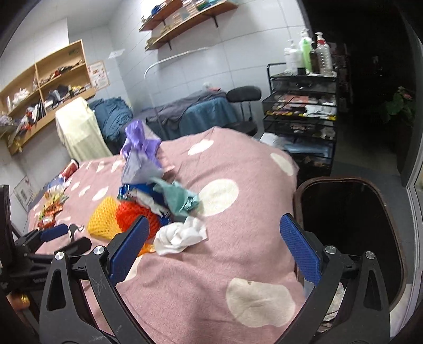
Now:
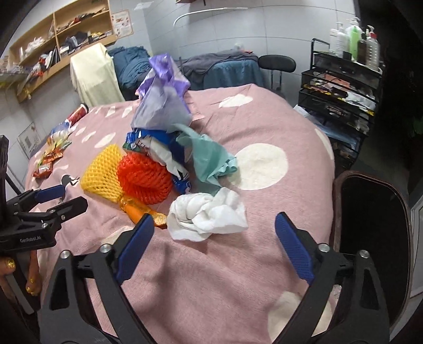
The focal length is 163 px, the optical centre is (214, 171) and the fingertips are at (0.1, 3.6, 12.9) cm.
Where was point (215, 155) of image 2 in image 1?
[181, 195]
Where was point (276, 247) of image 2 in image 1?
[229, 250]
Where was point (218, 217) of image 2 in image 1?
[185, 235]
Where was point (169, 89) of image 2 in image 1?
[142, 155]
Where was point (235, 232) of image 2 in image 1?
[197, 242]
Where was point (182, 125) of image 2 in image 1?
[155, 178]
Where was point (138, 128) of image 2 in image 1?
[126, 184]
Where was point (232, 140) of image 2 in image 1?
[197, 181]
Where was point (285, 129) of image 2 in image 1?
[238, 163]
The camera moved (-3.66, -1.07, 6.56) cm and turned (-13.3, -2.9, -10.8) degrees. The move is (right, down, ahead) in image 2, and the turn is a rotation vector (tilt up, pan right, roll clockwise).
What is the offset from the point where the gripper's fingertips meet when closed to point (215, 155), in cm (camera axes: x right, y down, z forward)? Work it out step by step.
Match in image 1: (181, 195)
Lens distortion: small
Without the rotation = (181, 195) rotated by (13.3, 2.9, 10.8) degrees = (189, 151)
Shift in x = 189 - 215 = -26 px
Pixels from centre = 189 - 214 = -25 px
Depth = (focal length * move right - pixels from centre * move ahead) / shift = (163 * (-3.66) - (-25) * 6.56) / (-26) = (-596.58 - (-164)) / (-26) = -432.58 / (-26) = 16.6 cm
Right of the camera = (x - centre x) * depth / focal length = (215 - 214) * 16.6 / 163 = 0.1 cm
Down from the camera = (y - centre y) * depth / focal length = (155 - 171) * 16.6 / 163 = -1.6 cm
From the fingertips = (right, down, depth) - fingertips = (0.1, -1.6, 16.6) - (0.1, 3.6, 12.9) = (0.0, -5.2, 3.7) cm
Would the fingertips close on that exact spot? no
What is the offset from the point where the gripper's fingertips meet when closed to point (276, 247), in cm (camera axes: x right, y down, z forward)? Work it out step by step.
Match in image 1: (229, 250)
Lens distortion: too large to triangulate
Estimated depth ~ 11.0 cm
Right of the camera ~ 4.8 cm
Down from the camera ~ 5.9 cm
From the fingertips = (right, down, depth) - fingertips = (4.8, 5.9, 11.0) - (0.1, 3.6, 12.9) = (4.7, 2.3, -1.9) cm
Would the fingertips close on that exact spot? maybe
